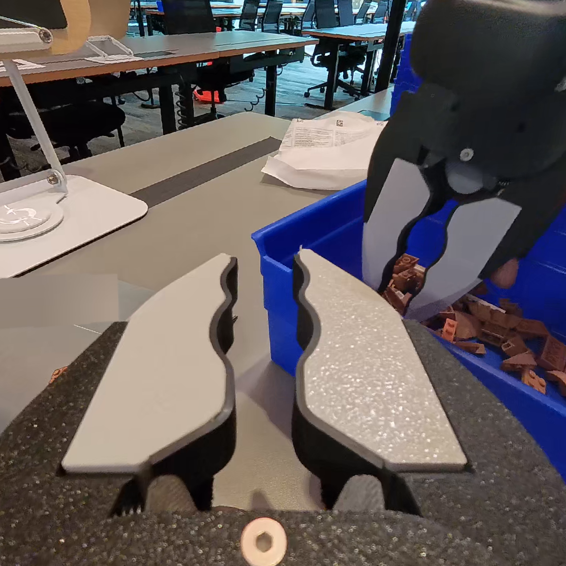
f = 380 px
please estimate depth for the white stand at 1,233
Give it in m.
About 0.356 meters
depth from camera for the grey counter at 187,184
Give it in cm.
About 49.4 centimeters
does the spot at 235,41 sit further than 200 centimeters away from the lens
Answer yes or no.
Yes
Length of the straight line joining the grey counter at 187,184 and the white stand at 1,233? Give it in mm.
About 217 millimeters
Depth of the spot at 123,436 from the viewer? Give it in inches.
About 2.6 inches
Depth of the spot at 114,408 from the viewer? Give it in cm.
About 7.1 centimeters
